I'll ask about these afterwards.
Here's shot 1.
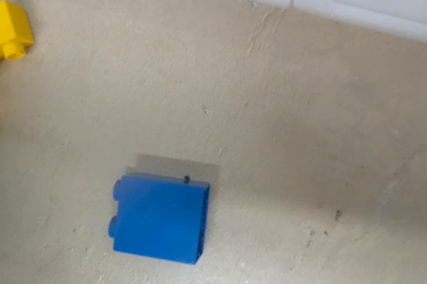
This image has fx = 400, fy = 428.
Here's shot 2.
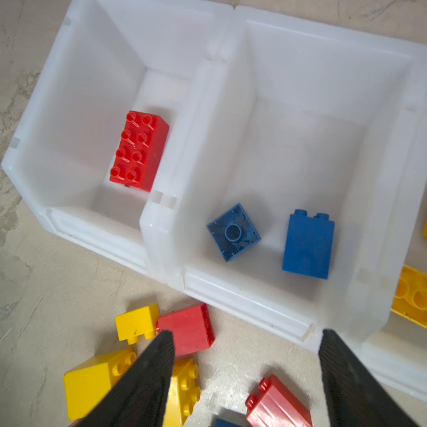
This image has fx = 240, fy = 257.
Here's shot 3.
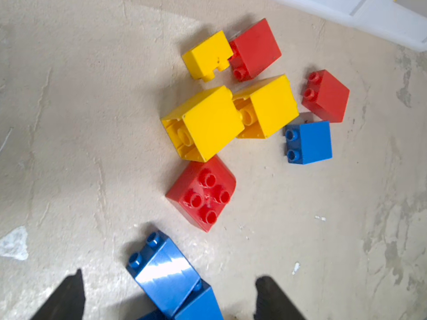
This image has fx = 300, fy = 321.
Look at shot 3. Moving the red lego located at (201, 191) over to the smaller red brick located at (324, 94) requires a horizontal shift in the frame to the right.
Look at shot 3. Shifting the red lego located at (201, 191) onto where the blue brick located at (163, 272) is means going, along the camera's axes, 1.0 inches to the left, 1.8 inches down and 0.4 inches back.
